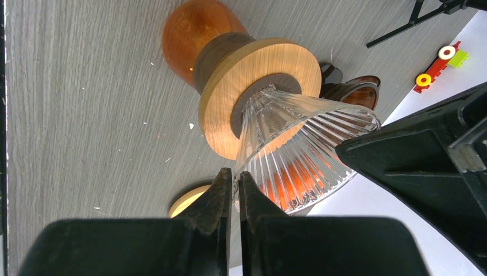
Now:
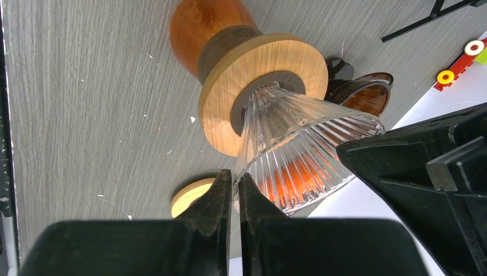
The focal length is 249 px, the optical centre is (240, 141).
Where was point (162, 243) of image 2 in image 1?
on the gripper
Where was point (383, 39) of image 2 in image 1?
[367, 45]
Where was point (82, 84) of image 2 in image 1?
[83, 92]
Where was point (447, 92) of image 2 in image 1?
[426, 94]
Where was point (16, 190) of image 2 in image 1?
[9, 206]
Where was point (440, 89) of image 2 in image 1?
[419, 91]
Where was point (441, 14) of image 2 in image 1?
[418, 21]
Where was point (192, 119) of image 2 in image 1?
[191, 125]
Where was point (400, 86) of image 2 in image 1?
[384, 89]
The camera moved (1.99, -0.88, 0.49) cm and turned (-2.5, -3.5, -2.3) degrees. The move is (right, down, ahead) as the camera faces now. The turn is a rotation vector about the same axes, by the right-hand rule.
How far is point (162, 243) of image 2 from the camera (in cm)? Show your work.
Same point in image 1: it moves with the camera, so can't triangulate
Depth ≈ 3.2 cm
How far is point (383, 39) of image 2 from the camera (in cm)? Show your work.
Same point in image 1: (367, 45)
Lens distortion: small
Corrected for the turn = (367, 45) rotated by (2.5, 3.5, 2.3) degrees = (394, 34)
Shift in x = 394 - 383 = 11 px
Pixels from centre = 394 - 240 = 154 px
Depth = (focal length * move right - pixels from centre * move ahead) / shift = (249 * 1.99 - 154 * 0.49) / 11 = (495.51 - 75.46) / 11 = 420.05 / 11 = 38.2 cm
